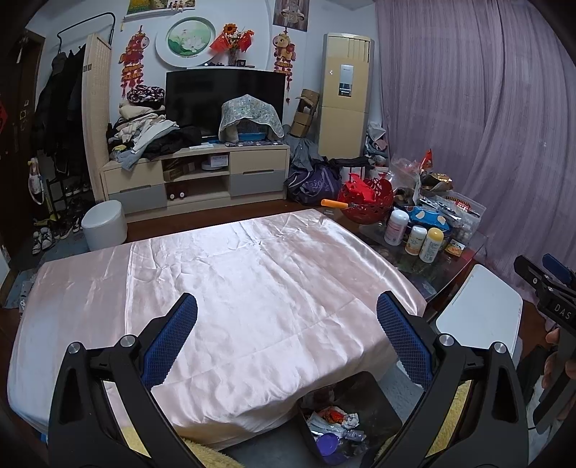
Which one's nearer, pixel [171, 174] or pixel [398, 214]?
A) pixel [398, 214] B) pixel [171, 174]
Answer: A)
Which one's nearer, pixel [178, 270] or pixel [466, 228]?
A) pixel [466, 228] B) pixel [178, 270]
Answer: B)
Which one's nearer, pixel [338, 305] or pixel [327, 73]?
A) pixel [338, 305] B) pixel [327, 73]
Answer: A)
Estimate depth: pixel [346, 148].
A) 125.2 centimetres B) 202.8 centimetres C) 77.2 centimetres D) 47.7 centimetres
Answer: B)
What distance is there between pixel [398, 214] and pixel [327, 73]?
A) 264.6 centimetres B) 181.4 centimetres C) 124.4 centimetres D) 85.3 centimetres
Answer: B)
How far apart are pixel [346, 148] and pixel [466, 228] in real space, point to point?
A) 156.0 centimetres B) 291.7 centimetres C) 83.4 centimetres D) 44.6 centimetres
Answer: A)
